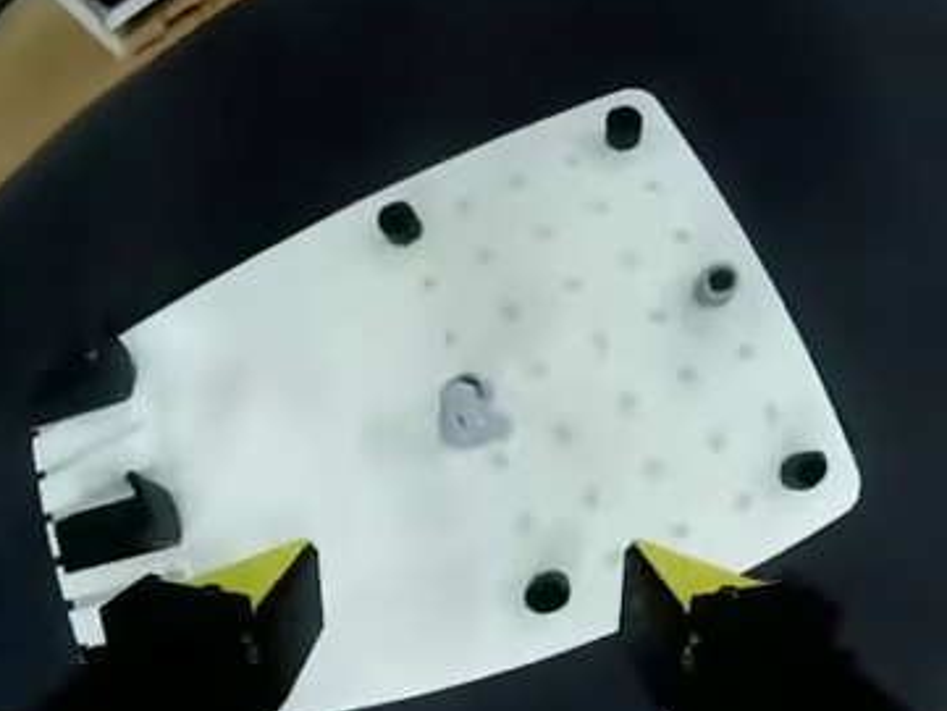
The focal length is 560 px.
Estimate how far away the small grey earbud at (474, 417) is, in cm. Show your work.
Actual size ≈ 1.8 cm
Endpoints: (474, 376), (474, 447)
Apparent size = 447 - 376 = 71 px
Distance = focal length · actual size / apparent size = 560 · 1.8 / 71 = 14.2 cm
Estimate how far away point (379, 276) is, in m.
0.179
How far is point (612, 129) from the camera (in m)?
0.169
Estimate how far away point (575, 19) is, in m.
0.200
